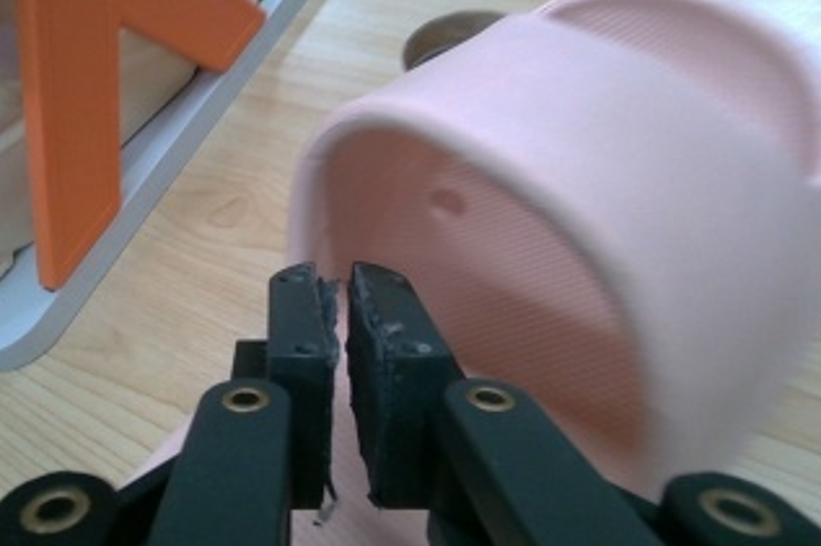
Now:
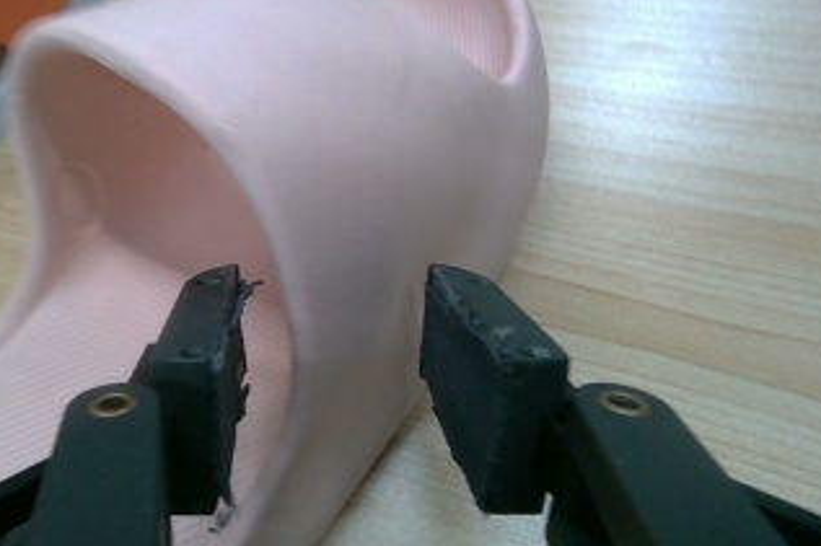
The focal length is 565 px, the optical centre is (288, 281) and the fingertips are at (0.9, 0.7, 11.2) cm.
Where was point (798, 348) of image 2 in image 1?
out of view
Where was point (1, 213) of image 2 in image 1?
[192, 237]
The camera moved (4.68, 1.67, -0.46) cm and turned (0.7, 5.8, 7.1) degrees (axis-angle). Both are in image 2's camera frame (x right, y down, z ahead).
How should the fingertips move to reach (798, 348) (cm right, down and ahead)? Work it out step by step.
Same point in image 1: out of view, so can't triangulate
Depth ≈ 12.9 cm
Right of the camera ≈ 11.8 cm
Down from the camera ≈ 1.5 cm
From the fingertips = (right, down, depth) - fingertips = (11.8, 1.5, 12.9) - (0.9, 0.7, 11.2) = (10.9, 0.8, 1.7) cm
Between the fingers? no
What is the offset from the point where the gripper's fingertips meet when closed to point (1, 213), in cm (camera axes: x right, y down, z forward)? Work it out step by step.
Same point in image 1: (192, 237)
Lens distortion: small
Without the rotation = (192, 237) rotated by (-0.7, -5.8, -7.1) degrees = (128, 259)
Disparity in x = 128 - 1 = 127 px
Pixels from centre = 128 - 288 = -160 px
Depth = (focal length · move right - pixels from centre · move ahead) / disparity = (565 · 4.68 - (-160) · (-0.46)) / 127 = (2644.2 - 73.6) / 127 = 2570.6 / 127 = 20.2 cm
Right of the camera = (x - centre x) · depth / focal length = (1 - 288) · 20.2 / 565 = -10.3 cm
Down from the camera = (y - centre y) · depth / focal length = (213 - 281) · 20.2 / 565 = -2.4 cm
From the fingertips = (right, down, depth) - fingertips = (-10.3, -2.4, 20.2) - (0.9, 0.7, 11.2) = (-11.2, -3.1, 9.0) cm
Between the fingers? no
